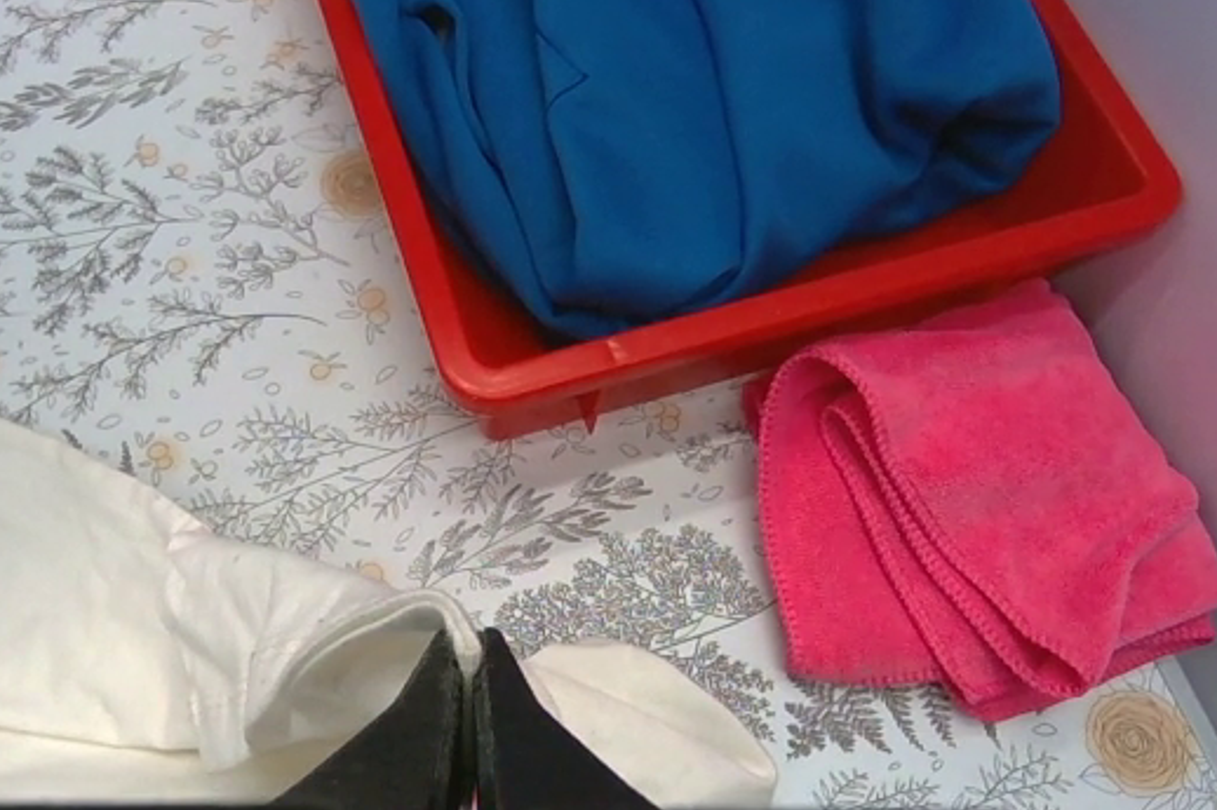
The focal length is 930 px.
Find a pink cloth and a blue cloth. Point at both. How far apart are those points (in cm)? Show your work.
Pink cloth: at (980, 524), depth ≈ 35.2 cm
Blue cloth: at (647, 137), depth ≈ 34.4 cm
Offset across the image ≈ 19.5 cm
Depth offset = 35.2 - 34.4 = 0.8 cm
Distance = √(offset across the image² + depth offset²) = √(19.5² + 0.8²) = 19.5 cm
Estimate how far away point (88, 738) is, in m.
0.337
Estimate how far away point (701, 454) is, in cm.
39.6
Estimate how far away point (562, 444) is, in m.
0.397
